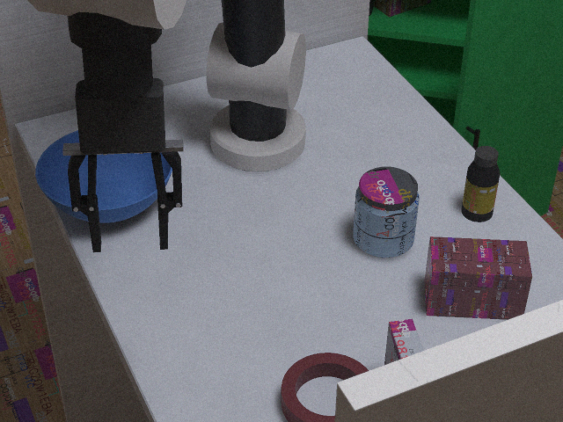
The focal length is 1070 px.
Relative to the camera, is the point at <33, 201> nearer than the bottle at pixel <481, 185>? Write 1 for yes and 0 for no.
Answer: 0
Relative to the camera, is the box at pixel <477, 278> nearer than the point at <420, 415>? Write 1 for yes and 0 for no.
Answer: 0
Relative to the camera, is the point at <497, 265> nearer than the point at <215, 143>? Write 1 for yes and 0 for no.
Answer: 1
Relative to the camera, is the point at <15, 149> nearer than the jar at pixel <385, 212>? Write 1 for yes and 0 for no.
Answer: 0
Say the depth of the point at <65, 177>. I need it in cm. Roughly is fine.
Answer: Around 148 cm.
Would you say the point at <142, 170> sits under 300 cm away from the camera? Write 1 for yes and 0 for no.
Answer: 1
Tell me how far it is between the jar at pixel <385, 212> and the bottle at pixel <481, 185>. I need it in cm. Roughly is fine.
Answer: It comes to 15 cm.
